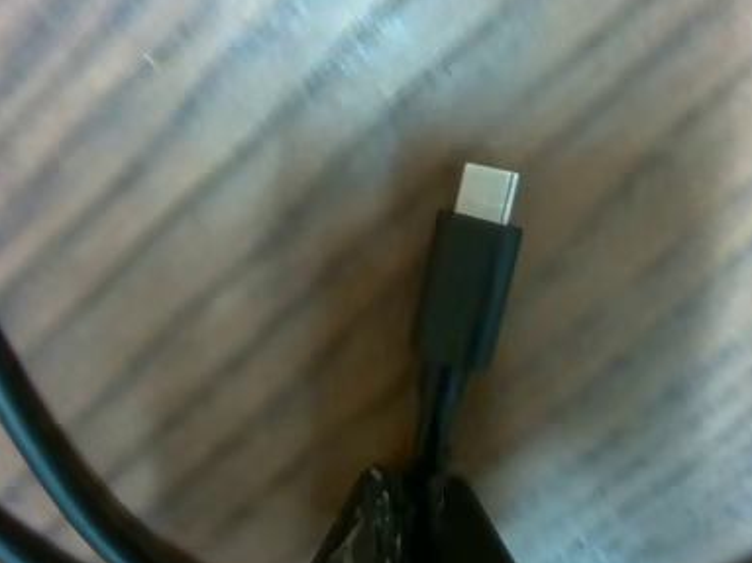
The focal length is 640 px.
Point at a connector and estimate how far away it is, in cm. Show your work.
Position in the image: (478, 238)
Edges: (449, 365), (492, 170)
Apparent size = √((492 − 449)² + (365 − 170)²) = 200 px
Real size ≈ 2.7 cm
Distance = focal length × real size ÷ apparent size = 640 × 2.7 ÷ 200 = 8.6 cm
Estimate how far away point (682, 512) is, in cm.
10.1
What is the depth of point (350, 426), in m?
0.099
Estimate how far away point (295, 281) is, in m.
0.095
